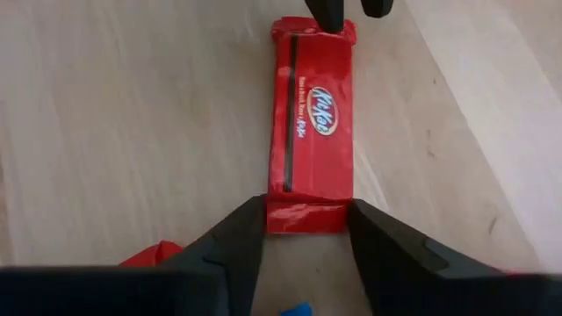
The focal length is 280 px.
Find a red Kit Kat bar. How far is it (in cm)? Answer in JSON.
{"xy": [311, 161], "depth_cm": 9.8}
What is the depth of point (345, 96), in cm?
10.6
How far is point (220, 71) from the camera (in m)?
0.12
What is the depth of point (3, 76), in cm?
11.0
